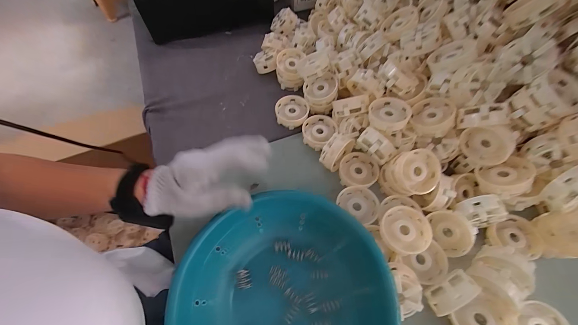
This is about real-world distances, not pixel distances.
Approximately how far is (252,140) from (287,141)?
18.5 cm

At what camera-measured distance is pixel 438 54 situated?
0.43 meters

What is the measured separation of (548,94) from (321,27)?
45.8 cm

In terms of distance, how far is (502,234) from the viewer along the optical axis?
0.40m

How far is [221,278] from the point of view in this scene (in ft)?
1.21

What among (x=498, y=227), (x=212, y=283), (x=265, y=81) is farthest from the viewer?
(x=265, y=81)

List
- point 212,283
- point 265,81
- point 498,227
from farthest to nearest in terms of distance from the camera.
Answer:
point 265,81 > point 498,227 > point 212,283

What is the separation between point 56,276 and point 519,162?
57.0cm

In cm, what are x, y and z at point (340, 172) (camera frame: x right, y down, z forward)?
(9.4, 1.8, 46.2)

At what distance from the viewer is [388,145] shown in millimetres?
403

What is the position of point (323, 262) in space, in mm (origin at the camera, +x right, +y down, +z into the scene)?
(53, 151, 382)

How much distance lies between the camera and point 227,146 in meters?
0.32

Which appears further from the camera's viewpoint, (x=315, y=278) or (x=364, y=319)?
(x=315, y=278)

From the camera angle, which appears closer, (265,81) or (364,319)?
(364,319)

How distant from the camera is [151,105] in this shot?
0.55 metres

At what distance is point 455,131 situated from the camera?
1.390ft

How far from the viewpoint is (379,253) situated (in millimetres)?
324

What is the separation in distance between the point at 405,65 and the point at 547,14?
18.6cm

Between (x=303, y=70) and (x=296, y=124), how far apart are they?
0.10 meters

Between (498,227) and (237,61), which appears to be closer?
(498,227)

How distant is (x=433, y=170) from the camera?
402 mm

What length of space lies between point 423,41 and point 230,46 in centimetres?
44.8

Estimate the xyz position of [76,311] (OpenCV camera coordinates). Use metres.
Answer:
(-0.158, 0.110, 0.187)
